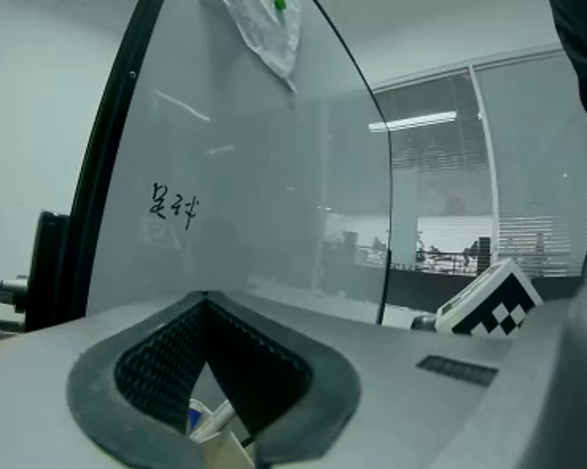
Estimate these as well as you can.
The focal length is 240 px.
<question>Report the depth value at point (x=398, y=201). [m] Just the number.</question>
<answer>1.798</answer>
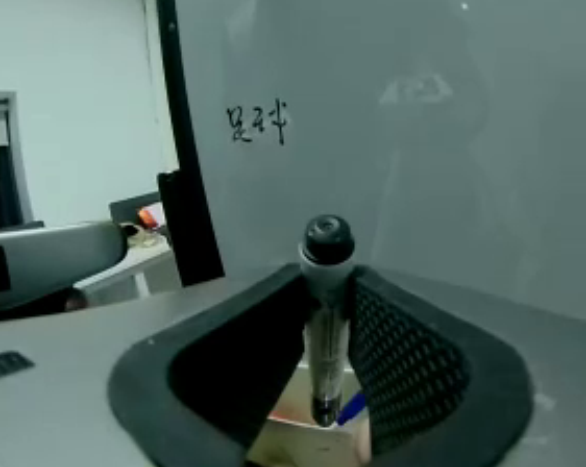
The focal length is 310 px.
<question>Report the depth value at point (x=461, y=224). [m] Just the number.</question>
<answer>0.173</answer>
